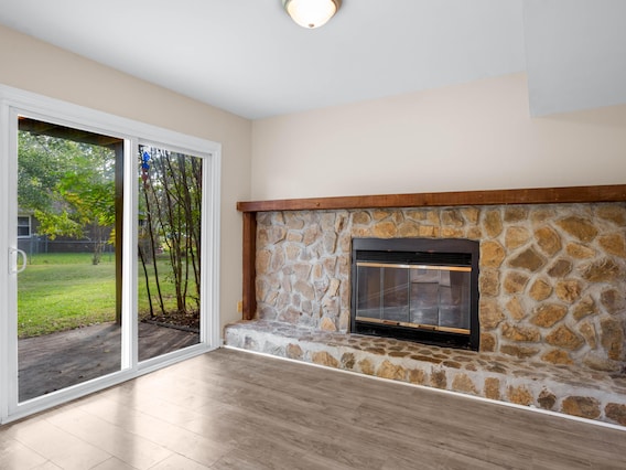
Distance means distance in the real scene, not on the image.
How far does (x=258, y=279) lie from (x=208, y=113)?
69.8 inches

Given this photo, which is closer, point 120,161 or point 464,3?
point 464,3

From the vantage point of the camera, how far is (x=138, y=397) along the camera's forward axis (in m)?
2.55

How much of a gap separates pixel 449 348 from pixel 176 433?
83.4 inches

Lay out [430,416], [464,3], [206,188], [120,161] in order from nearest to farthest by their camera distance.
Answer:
1. [464,3]
2. [430,416]
3. [120,161]
4. [206,188]

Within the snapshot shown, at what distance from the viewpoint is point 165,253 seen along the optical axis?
3285mm

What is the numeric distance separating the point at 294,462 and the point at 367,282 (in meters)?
1.83

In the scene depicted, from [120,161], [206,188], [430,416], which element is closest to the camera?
[430,416]

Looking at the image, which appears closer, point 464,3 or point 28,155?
point 464,3

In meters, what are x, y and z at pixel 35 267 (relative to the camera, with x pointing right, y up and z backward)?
(-1.83, -0.21, -2.40)

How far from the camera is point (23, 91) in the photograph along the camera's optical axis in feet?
7.36

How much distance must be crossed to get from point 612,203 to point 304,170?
8.17 feet

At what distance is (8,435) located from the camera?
205 cm

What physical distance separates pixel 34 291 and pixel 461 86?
3.49 m

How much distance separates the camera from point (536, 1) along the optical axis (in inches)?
62.6

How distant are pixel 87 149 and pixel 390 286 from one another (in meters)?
2.68

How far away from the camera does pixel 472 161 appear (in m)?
2.96

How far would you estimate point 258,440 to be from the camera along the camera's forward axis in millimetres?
2032

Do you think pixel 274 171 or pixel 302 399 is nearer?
pixel 302 399

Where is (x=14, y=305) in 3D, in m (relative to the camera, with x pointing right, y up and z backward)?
(-1.86, -0.44, -2.26)

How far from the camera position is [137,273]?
9.68 feet

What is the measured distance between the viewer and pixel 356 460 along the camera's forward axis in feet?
6.12

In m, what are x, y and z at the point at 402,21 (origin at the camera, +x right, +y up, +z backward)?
(0.52, 1.24, -2.13)
